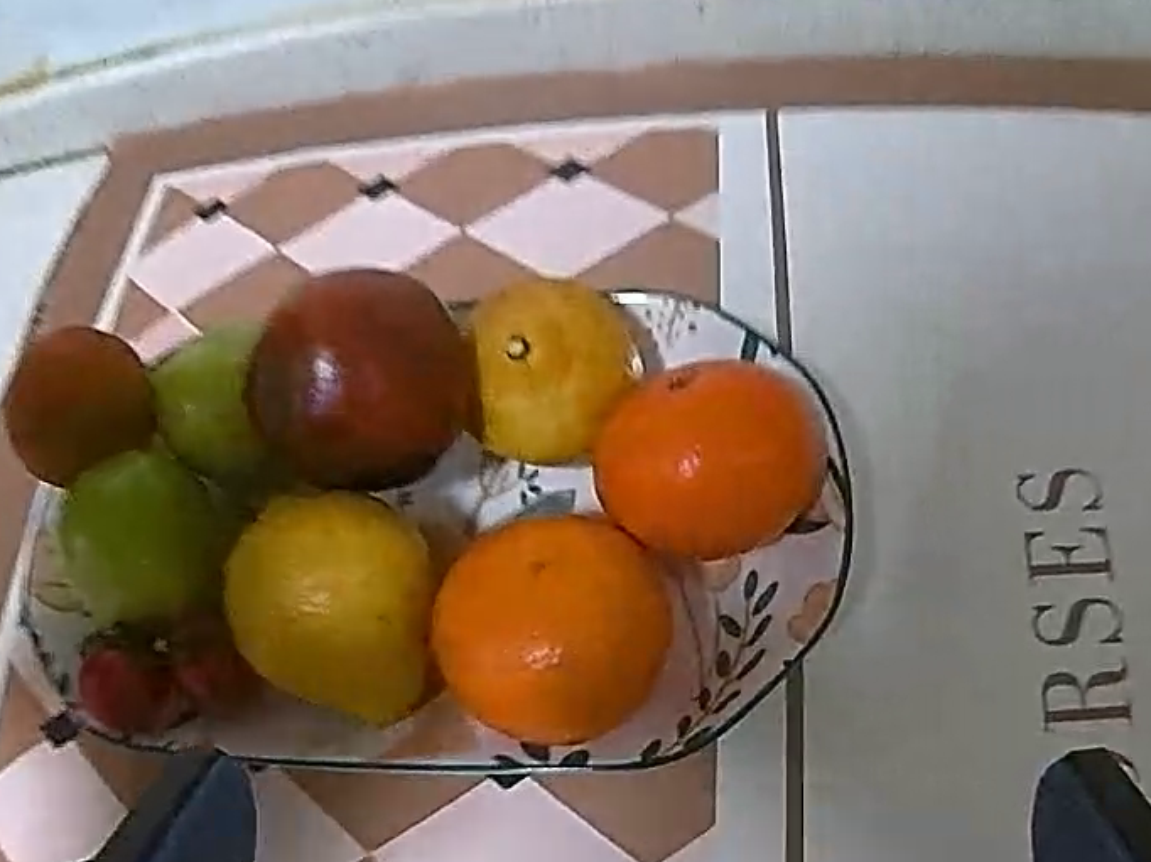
I'm curious how wide the orange at <547, 623> is. 0.060 m
Need depth of the plate from the camera. 0.297 m
